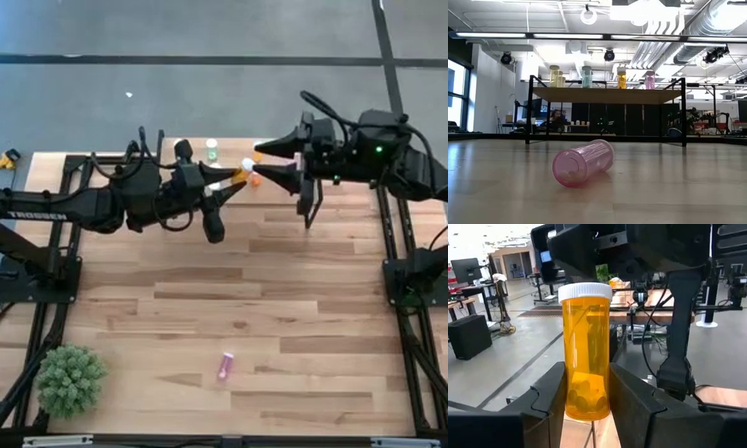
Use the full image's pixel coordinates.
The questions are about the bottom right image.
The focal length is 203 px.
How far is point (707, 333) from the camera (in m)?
2.919
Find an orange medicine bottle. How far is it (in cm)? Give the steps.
Pixel: (585, 355)
Edge pixels: (585, 282), (585, 420)
Span in the image = 420 - 282 = 138 px
Actual span ≈ 6.3 cm
Depth = focal length · actual span / span in the image = 203 · 6.3 / 138 = 9.3 cm
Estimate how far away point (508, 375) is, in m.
2.546
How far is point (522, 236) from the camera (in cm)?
553.1
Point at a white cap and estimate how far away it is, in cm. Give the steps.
Pixel: (585, 291)
Edge pixels: (558, 294), (611, 289)
Span in the image = √((611 - 558)² + (294 - 289)²) = 53 px
Actual span ≈ 2.6 cm
Depth = focal length · actual span / span in the image = 203 · 2.6 / 53 = 10.0 cm
